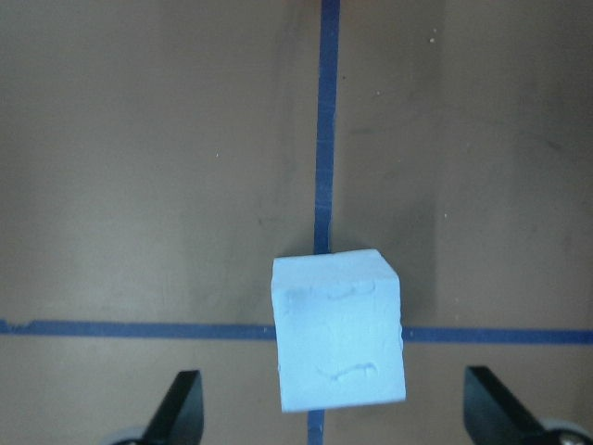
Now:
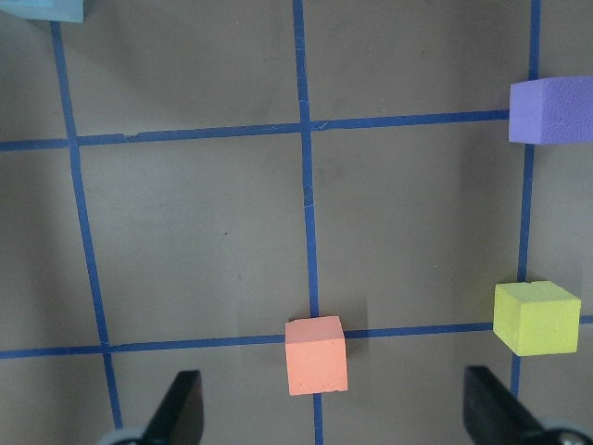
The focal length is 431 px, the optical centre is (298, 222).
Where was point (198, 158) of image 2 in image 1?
[133, 367]
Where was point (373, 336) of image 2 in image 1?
out of view
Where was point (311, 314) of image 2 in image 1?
out of view
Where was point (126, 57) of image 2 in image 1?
[17, 195]
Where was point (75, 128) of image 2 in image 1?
out of view
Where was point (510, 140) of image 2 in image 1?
out of view
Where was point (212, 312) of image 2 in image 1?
out of view
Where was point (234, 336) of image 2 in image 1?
out of view
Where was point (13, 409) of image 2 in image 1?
out of view
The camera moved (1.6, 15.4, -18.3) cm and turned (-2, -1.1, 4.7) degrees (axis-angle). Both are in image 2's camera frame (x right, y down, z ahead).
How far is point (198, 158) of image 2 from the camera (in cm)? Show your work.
Match in image 1: (133, 367)
Lens distortion: small
With the camera's turn undone = (133, 367) rotated by (2, 1.1, -4.7) degrees = (156, 362)
Parallax in y = 362 - 158 = 204 px
Pixels from centre = 362 - 222 = 140 px
Depth = (focal length · move down - pixels from centre · move ahead) / parallax = (431 · 15.4 - 140 · (-18.3)) / 204 = (6637.4 - (-2562)) / 204 = 9199.4 / 204 = 45.1 cm
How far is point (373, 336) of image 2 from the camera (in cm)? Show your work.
Match in image 1: out of view, so can't triangulate
Depth ≈ 49.4 cm
